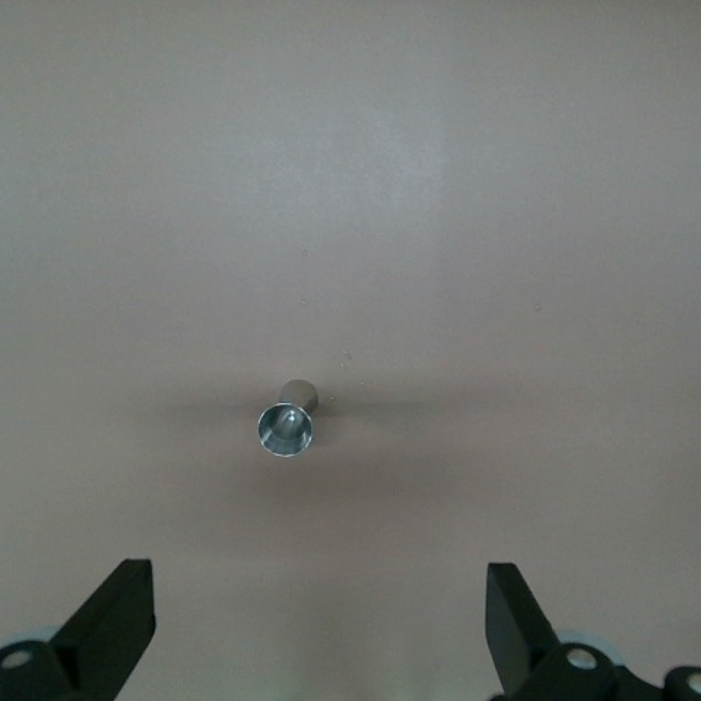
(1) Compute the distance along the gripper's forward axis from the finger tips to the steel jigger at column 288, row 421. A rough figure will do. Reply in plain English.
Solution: Ignoring sideways offset, the steel jigger at column 288, row 421 is ahead of the fingertips along the approach axis by 34 centimeters.
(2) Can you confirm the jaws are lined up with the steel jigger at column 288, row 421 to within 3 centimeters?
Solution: No.
